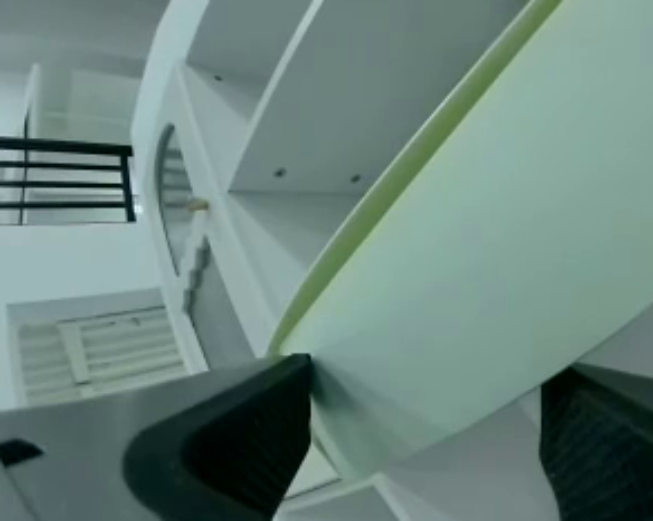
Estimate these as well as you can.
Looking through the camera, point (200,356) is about 52.1 cm away.
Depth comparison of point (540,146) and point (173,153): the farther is point (173,153).
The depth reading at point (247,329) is 35.9 cm.
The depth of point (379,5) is 26.3 cm.
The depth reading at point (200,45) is 51.2 cm.
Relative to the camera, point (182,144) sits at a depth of 48.0 cm.
